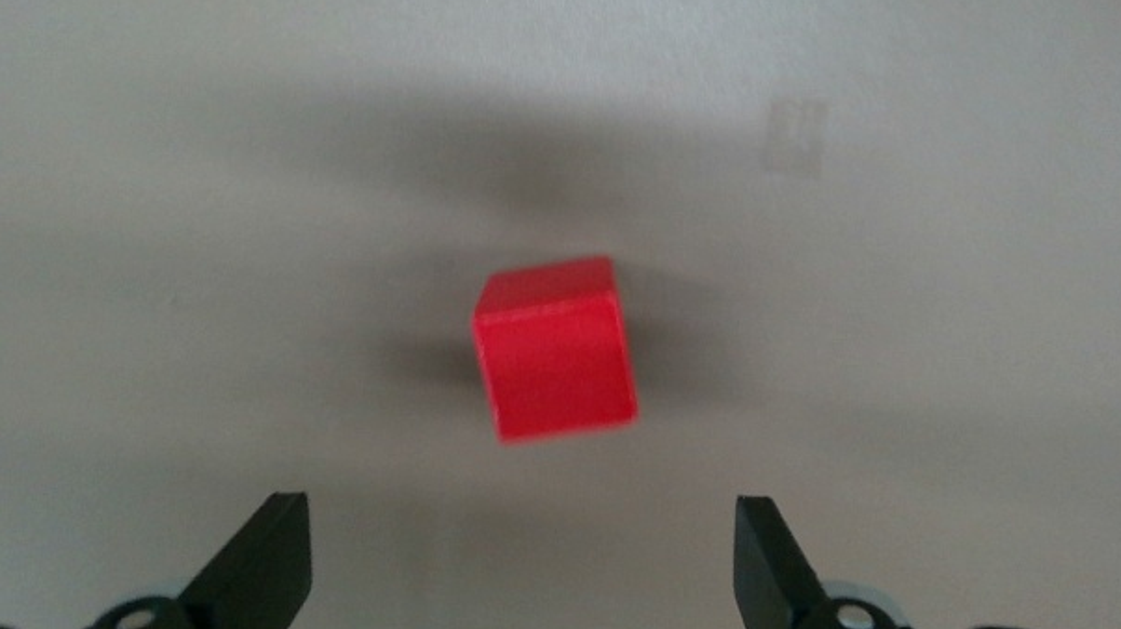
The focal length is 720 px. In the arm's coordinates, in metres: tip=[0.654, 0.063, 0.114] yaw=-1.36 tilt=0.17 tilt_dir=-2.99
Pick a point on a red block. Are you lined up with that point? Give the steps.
Red block: at (550, 334)
Where the gripper would land: (539, 378)
Gap right in the image ≈ 0.003 m
Gap up in the image ≈ 0.015 m
Image right, in the arm's axes = (cos(yaw), sin(yaw)) = (cos(-1.36), sin(-1.36)) = (0.209, -0.978)
Image up, in the arm's axes = (-sin(yaw), cos(yaw)) = (0.978, 0.209)
Move = gap right * image right + gap up * image up = 0.003 * (0.209, -0.978) + 0.015 * (0.978, 0.209) = (0.015, 0.000) m
New position = tip + move = (0.654, 0.063) + (0.015, 0.000) = (0.669, 0.063) m
Length of the move = sqrt(0.015^2 + 0.000^2) = 0.015 m
Lined up (within 0.02 m)? 0.015 < 0.02, so yes
